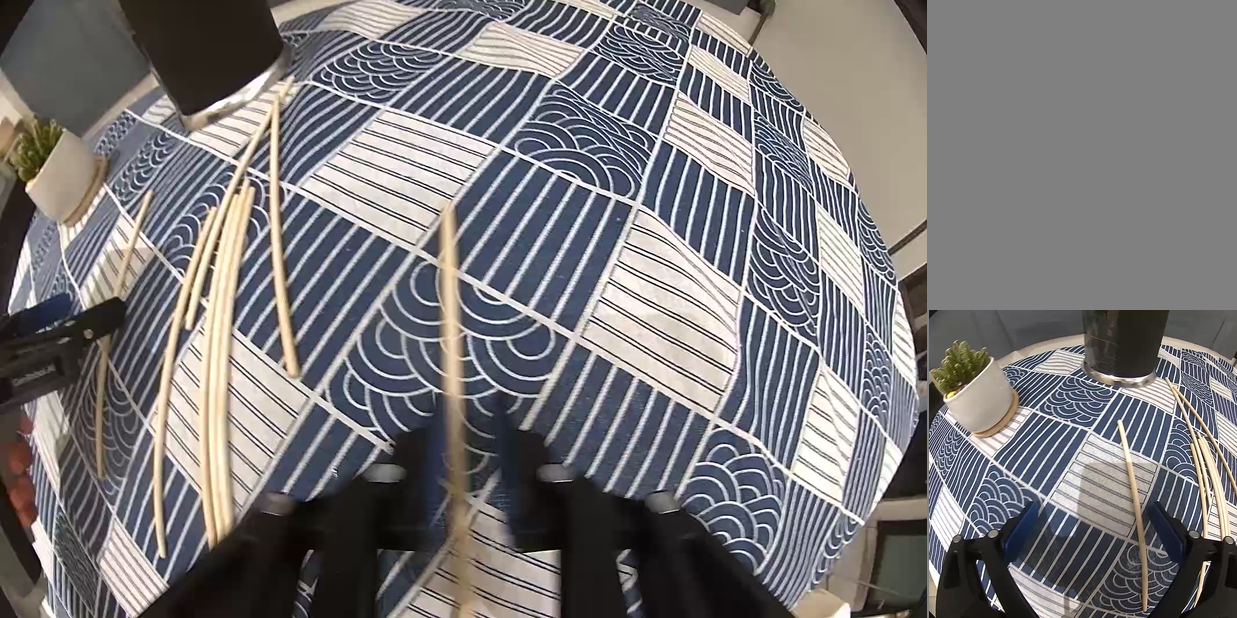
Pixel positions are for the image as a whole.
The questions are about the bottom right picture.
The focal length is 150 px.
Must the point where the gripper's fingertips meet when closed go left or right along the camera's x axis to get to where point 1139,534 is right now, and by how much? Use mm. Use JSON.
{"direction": "right", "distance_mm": 37}

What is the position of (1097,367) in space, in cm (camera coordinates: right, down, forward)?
(1.7, -12.7, 15.9)

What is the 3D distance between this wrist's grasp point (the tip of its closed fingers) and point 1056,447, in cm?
6.1

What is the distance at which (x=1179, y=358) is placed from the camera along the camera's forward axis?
207 millimetres

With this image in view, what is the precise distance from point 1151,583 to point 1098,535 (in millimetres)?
69

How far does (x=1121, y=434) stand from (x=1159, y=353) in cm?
24.1

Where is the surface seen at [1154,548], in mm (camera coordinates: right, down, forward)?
(59, 71, 96)

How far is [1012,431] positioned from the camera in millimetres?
148

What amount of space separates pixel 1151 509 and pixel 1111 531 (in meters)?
0.04

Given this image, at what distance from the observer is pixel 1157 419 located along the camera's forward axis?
0.467 feet

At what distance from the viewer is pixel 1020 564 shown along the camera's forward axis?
97 mm

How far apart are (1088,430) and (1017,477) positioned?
3.24 inches

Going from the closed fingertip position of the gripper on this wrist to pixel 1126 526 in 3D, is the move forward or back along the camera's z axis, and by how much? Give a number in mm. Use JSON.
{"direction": "back", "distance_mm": 24}

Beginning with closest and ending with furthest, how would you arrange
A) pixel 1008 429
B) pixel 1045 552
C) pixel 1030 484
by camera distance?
pixel 1045 552, pixel 1030 484, pixel 1008 429

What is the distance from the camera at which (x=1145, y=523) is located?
0.11 m

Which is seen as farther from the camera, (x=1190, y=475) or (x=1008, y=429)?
(x=1008, y=429)

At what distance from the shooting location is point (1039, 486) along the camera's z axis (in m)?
0.12

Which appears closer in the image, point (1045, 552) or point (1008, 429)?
point (1045, 552)

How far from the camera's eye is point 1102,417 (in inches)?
5.76

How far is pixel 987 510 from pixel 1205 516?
21.5 centimetres

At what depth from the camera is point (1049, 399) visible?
0.16 meters

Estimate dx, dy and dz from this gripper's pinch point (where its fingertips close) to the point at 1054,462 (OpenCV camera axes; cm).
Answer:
(-3.4, -3.6, 0.1)

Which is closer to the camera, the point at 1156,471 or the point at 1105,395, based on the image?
the point at 1156,471

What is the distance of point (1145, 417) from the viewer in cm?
14.4

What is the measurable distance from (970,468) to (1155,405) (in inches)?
9.21

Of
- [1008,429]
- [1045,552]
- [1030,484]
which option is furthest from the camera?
[1008,429]

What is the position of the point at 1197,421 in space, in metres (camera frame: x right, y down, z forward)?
(0.147, -0.057, 0.141)
